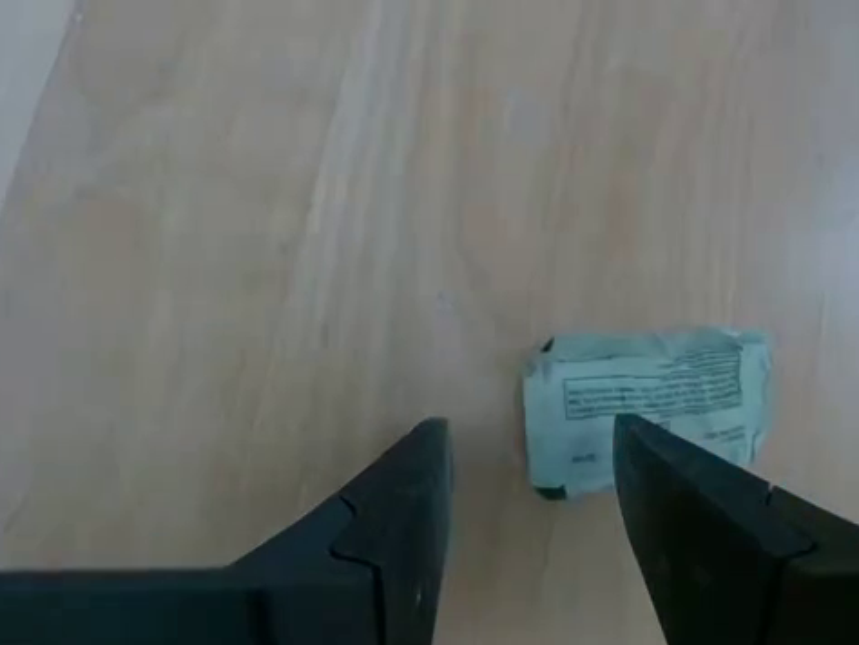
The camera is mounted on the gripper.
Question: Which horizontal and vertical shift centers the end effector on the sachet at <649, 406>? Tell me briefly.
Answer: Move the gripper 24mm to the right and 4mm up.

